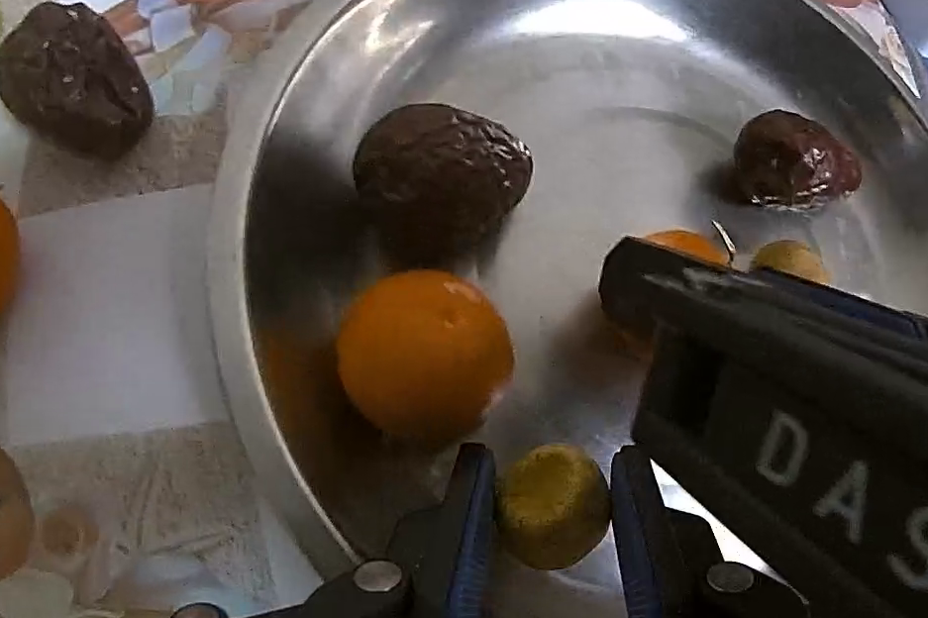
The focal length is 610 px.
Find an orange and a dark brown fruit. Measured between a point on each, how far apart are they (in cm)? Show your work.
Orange: pixel (422, 344), depth ≈ 11.2 cm
Dark brown fruit: pixel (438, 173), depth ≈ 12.7 cm
Difference across the image ≈ 3.5 cm
Depth difference = 12.7 − 11.2 = 1.5 cm
Distance = √(difference across the image² + depth difference²) = √(3.5² + 1.5²) = 3.8 cm
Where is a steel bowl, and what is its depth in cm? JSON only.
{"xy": [625, 44], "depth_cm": 18.8}
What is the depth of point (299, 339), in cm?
11.5
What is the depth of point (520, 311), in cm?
15.1
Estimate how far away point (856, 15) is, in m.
0.234
